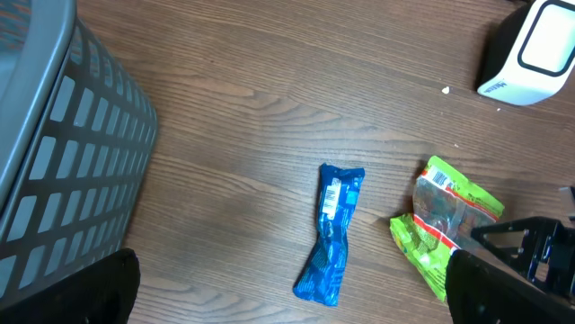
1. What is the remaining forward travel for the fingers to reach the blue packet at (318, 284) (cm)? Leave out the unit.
20
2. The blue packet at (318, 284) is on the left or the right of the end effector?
right
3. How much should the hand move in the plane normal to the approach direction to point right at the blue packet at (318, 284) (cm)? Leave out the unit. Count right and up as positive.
[4, -24]
